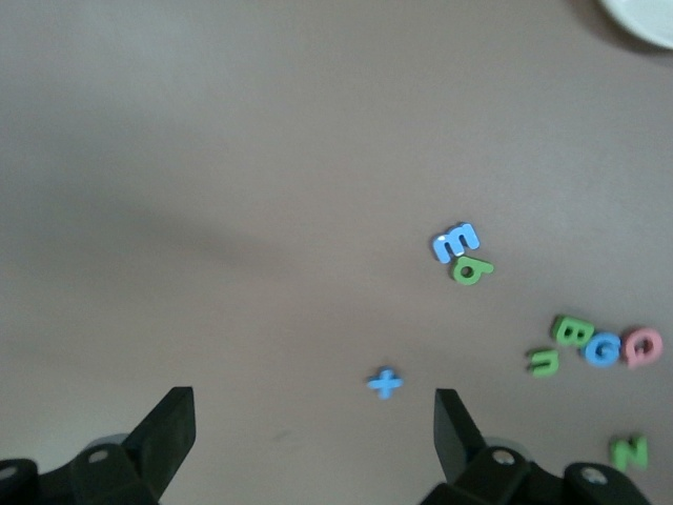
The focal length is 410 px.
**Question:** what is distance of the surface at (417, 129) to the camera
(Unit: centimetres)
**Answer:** 32.9 centimetres.

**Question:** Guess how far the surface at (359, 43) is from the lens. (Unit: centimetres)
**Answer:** 31.4 centimetres.

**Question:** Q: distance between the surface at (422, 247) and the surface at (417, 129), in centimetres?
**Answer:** 9.8 centimetres.

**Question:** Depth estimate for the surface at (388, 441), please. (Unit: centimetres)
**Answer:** 39.6 centimetres.

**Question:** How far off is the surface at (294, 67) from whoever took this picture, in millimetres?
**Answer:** 319 millimetres.

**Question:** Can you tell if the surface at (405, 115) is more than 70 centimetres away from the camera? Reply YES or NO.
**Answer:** NO.

